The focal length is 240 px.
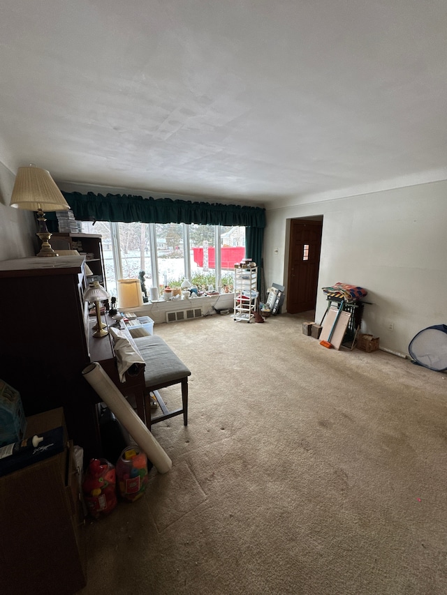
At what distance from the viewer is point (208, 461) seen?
170 cm

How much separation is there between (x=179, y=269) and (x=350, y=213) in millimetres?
3076

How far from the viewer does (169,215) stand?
13.7 ft

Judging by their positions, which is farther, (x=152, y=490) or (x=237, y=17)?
(x=152, y=490)

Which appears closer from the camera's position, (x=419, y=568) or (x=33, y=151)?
(x=419, y=568)

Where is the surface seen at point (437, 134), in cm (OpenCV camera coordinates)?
(158, -120, 181)

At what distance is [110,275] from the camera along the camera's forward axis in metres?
4.11

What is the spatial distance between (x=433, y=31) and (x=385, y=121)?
75cm

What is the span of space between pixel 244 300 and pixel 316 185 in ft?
7.67

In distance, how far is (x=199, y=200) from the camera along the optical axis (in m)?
4.50

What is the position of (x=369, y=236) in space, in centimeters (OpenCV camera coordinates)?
(207, -87, 346)

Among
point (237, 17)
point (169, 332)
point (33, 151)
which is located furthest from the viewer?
point (169, 332)

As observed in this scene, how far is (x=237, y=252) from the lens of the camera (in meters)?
5.29

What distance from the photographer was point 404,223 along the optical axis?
3074 millimetres

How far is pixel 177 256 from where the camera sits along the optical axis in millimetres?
4723

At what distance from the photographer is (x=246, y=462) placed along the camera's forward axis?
5.55 feet

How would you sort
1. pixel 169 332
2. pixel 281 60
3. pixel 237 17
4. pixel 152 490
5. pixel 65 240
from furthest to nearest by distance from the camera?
pixel 169 332
pixel 65 240
pixel 152 490
pixel 281 60
pixel 237 17

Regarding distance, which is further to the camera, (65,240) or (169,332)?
(169,332)

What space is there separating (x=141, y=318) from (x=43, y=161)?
204 cm

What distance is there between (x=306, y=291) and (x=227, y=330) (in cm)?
220

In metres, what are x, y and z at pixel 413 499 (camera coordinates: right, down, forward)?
(1.12, 1.20, 1.45)

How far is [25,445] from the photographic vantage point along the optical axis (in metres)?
0.97

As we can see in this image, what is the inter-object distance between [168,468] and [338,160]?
301cm
